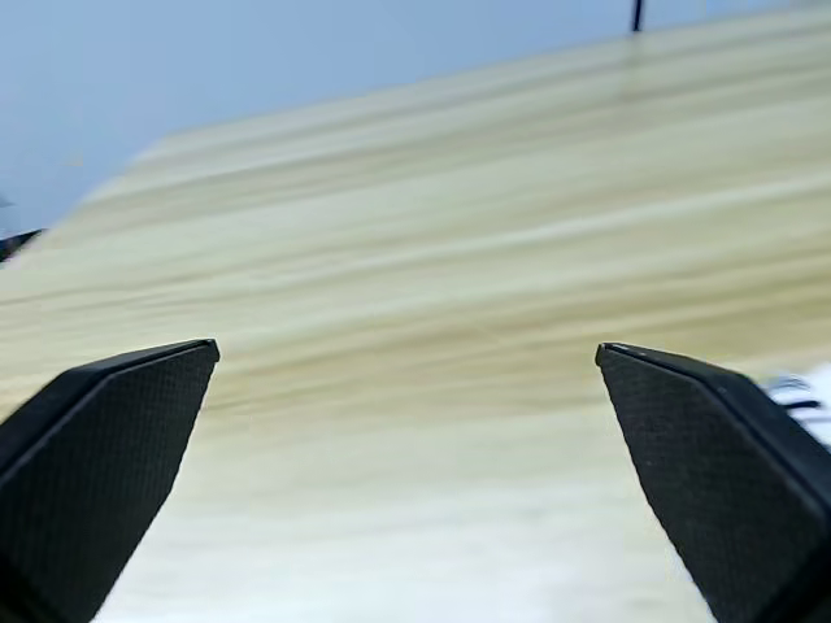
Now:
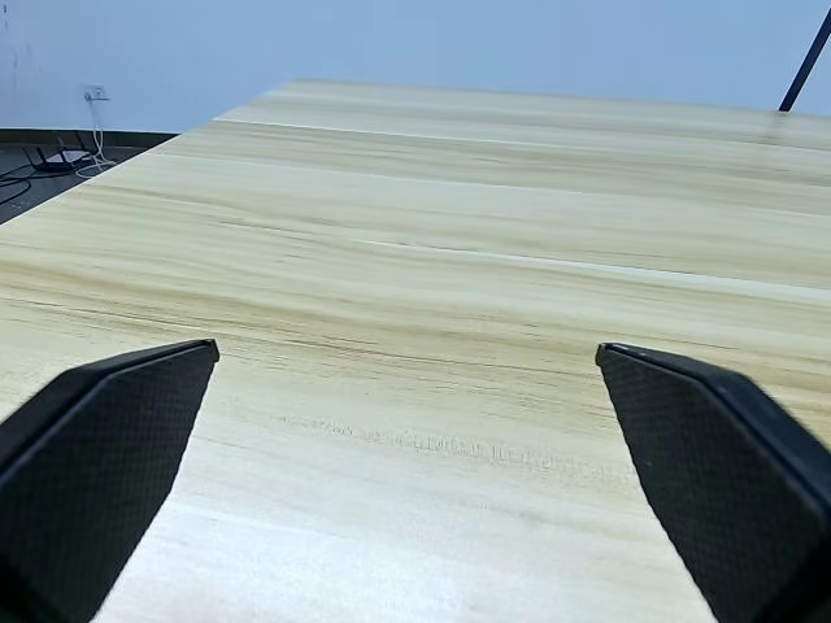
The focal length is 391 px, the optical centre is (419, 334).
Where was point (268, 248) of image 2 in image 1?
[134, 323]
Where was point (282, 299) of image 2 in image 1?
hidden
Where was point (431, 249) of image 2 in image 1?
[300, 275]
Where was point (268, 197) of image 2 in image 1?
[136, 269]
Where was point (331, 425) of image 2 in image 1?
[192, 493]
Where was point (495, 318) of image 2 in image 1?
[361, 329]
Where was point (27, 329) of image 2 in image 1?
out of view
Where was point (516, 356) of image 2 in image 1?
[380, 362]
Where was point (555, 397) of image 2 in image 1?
[416, 393]
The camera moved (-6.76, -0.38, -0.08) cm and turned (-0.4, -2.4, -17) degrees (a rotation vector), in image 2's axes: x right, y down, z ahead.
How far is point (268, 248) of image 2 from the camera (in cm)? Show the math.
In image 1: (134, 323)
Lens distortion: small
With the camera's turn undone = (134, 323) rotated by (0.4, 2.4, 17) degrees = (173, 242)
Parallax in x = 173 - 268 = -95 px
Pixels from centre = 173 - 419 = -246 px
Depth = (focal length * move right - pixels from centre * move ahead) / parallax = (391 * (-6.76) - (-246) * (-0.08)) / (-95) = (-2643.16 - 19.68) / (-95) = -2662.84 / (-95) = 28.0 cm
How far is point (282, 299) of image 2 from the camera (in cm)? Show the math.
In image 1: hidden, so can't triangulate
Depth by eye: about 24.3 cm
